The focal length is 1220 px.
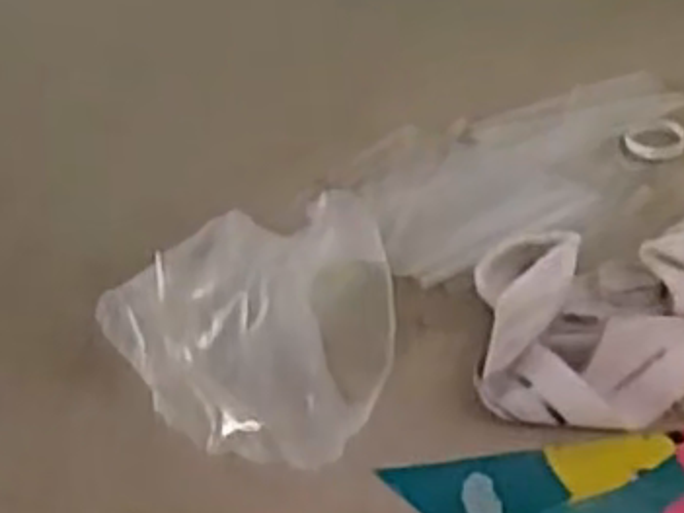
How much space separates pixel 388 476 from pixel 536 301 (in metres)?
0.314

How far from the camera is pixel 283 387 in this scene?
1.305 metres

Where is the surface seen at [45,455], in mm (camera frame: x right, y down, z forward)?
(-335, 225, 1346)

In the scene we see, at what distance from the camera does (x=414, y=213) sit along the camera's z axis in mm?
1752

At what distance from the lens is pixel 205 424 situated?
1.392 m

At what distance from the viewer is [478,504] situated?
4.393 feet

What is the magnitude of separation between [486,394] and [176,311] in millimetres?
378

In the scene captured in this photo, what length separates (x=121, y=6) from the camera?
8.316ft

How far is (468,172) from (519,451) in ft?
1.770

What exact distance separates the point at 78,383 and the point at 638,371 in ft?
2.138

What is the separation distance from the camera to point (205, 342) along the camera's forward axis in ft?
4.419

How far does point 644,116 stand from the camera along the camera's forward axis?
1.871 m

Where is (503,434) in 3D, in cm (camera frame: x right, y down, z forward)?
(18.4, 20.5, 140.0)

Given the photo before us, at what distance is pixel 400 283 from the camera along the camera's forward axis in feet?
5.259

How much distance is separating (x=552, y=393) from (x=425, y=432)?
0.511 feet

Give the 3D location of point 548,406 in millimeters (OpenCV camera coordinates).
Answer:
(236, 174, 1409)

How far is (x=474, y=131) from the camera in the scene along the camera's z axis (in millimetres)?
1909

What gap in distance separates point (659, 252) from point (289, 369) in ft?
1.746
